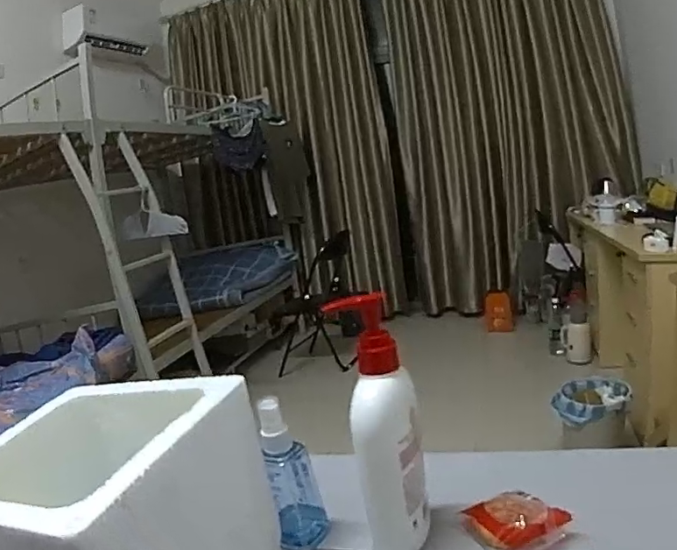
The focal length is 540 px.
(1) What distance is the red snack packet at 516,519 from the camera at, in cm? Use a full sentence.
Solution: From where the picture was taken, the red snack packet at 516,519 is about 34.4 cm away.
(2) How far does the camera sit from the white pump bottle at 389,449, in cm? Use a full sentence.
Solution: Seen from the camera, the white pump bottle at 389,449 lies at a depth of 33.7 cm.
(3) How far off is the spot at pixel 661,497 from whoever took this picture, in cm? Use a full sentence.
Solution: The z-distance from the camera to the spot at pixel 661,497 is 36.2 cm.
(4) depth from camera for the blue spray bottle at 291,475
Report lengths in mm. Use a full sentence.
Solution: The estimated depth of the blue spray bottle at 291,475 from the camera is 386 mm.
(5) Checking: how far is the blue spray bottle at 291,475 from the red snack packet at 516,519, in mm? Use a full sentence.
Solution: The distance separating the blue spray bottle at 291,475 and the red snack packet at 516,519 is roughly 173 mm.
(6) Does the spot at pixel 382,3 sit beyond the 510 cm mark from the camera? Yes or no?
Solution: No
